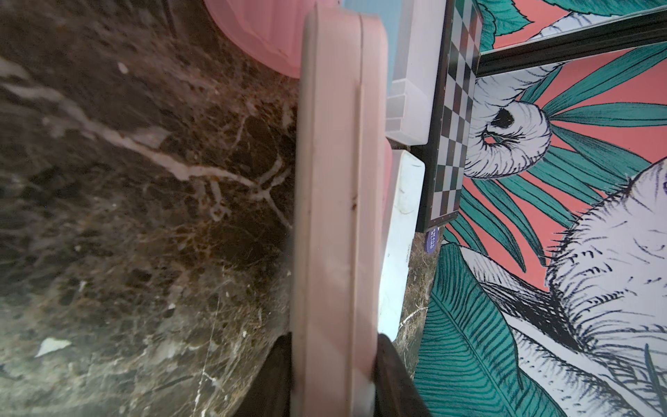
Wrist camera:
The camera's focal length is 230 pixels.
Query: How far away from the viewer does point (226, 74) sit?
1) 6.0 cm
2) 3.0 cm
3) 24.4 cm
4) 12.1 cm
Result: 4)
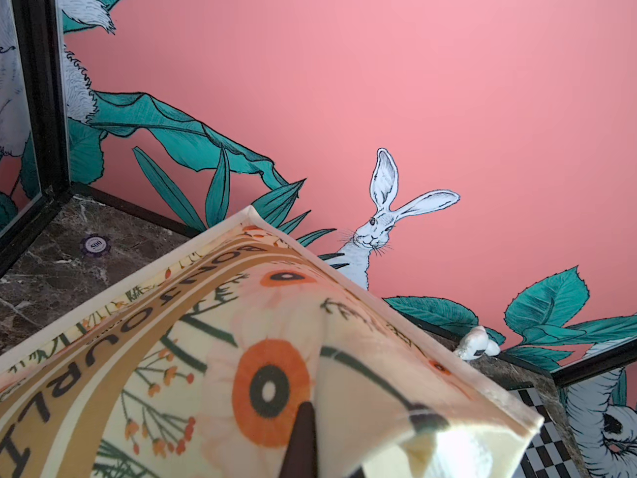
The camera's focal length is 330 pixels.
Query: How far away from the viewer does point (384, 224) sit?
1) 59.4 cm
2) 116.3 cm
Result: 1)
